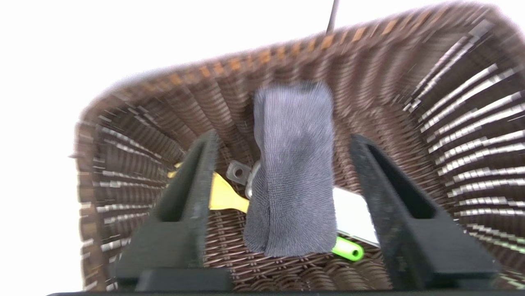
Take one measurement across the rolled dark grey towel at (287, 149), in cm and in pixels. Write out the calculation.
Actual span ≈ 13.4 cm
Edges: (286, 85), (291, 256)
Span in pixels = √((291 - 286)² + (256 - 85)²) = 171 px
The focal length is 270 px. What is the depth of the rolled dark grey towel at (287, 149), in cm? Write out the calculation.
Depth = focal length × actual span / span in pixels = 270 × 13.4 / 171 = 21.2 cm
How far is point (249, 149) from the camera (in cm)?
26.9
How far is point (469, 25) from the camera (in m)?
0.184
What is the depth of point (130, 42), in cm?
16.3
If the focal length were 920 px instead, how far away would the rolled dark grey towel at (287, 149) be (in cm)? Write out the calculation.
Depth = focal length × actual span / span in pixels = 920 × 13.4 / 171 = 72.1 cm
